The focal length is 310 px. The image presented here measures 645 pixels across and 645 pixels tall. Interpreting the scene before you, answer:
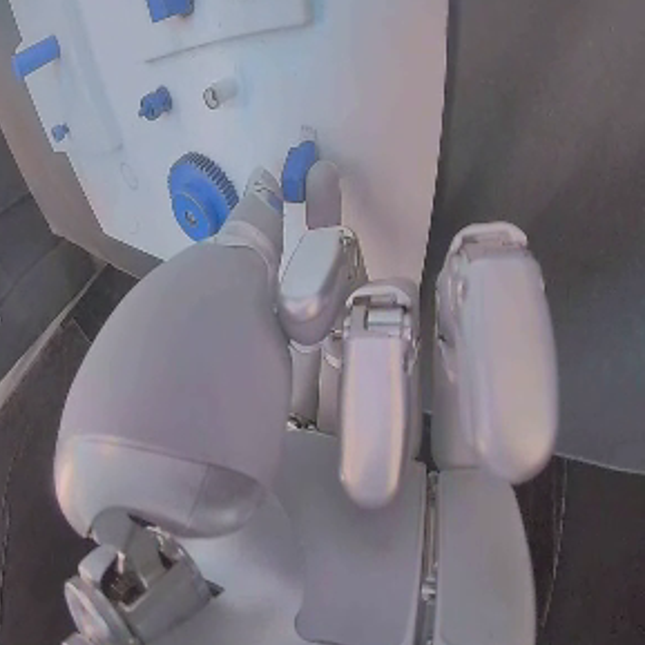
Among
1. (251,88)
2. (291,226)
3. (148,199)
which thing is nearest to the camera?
(251,88)

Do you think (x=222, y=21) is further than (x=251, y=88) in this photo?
No

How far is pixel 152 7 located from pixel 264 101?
64 millimetres

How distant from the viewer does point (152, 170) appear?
19.8 cm

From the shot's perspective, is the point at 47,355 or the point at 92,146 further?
the point at 47,355

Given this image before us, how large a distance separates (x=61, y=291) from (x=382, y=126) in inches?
56.37

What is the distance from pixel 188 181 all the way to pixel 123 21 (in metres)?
0.094

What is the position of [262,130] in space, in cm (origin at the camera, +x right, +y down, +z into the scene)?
(-2.9, -7.9, 13.9)

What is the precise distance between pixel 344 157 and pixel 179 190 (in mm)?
110

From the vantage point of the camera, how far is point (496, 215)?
126 mm

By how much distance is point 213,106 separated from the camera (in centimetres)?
12.1

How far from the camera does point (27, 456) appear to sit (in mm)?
606

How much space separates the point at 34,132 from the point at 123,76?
1.036 feet

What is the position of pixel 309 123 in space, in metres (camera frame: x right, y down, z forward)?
(-0.004, -0.073, 0.127)

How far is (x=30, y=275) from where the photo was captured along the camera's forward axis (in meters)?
0.808

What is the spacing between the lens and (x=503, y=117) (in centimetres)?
9.9

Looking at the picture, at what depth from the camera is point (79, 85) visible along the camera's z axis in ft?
0.488

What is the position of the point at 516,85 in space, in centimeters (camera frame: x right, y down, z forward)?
(7.8, -6.6, 8.9)

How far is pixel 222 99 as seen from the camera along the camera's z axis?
122mm

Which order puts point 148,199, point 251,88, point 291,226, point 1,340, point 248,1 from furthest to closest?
point 1,340, point 148,199, point 291,226, point 251,88, point 248,1

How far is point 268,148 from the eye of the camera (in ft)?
0.475

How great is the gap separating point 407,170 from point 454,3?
59mm

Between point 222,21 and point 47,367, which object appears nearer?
point 222,21
